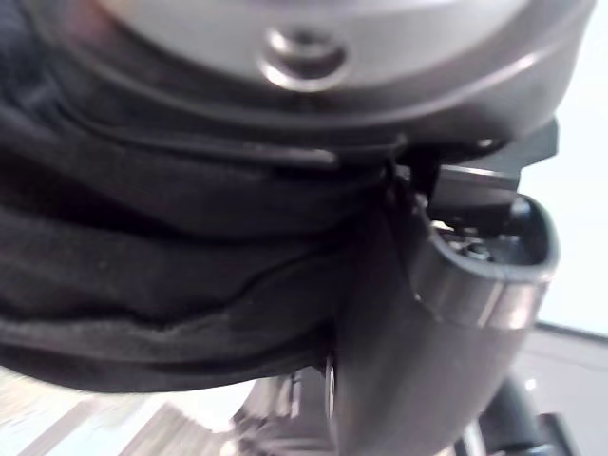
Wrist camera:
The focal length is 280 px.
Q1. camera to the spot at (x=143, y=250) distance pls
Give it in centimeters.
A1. I'd say 7.7 cm.

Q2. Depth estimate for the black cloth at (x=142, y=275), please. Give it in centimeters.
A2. 7.9 cm from the camera.

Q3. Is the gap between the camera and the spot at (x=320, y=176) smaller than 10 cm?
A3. yes

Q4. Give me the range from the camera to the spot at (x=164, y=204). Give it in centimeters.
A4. 6.9 cm from the camera.

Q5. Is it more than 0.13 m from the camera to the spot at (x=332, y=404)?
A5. no

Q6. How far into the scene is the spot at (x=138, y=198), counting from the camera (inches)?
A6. The spot at (x=138, y=198) sits about 2.7 in away.

